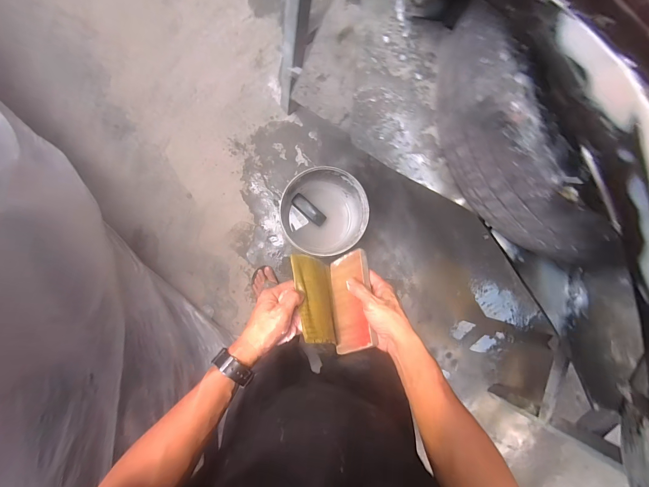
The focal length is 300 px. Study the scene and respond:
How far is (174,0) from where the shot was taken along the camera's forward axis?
1221 millimetres

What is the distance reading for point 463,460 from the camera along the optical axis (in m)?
0.347

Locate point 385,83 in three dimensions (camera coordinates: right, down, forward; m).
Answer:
(0.112, -0.294, 0.558)

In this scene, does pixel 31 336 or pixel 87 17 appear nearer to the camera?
pixel 31 336

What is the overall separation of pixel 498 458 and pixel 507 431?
4.440 feet

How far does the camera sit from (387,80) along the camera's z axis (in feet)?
1.830

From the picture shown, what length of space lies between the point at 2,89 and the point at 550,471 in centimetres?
275.5

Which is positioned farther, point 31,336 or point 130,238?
point 130,238

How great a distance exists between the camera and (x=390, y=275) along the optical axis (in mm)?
1337

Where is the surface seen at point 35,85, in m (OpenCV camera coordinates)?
(-1.099, -0.601, 1.156)

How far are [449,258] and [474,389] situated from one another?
0.581 m

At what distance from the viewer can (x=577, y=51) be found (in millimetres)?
285

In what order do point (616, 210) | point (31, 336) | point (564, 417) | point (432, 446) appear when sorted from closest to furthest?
point (616, 210) → point (432, 446) → point (31, 336) → point (564, 417)

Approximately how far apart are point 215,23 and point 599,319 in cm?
158.7

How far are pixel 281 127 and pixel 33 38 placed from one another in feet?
3.196

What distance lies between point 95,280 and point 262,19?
1.188 meters

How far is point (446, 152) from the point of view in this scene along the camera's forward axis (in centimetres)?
52.3

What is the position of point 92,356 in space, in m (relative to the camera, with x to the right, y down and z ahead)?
(-0.538, 0.261, 0.705)

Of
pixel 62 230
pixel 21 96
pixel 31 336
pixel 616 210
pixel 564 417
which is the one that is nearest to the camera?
pixel 616 210

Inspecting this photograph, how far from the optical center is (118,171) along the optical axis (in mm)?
1205

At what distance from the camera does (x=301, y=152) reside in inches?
51.25

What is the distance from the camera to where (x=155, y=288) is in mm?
1090

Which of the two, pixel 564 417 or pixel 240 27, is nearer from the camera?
pixel 564 417
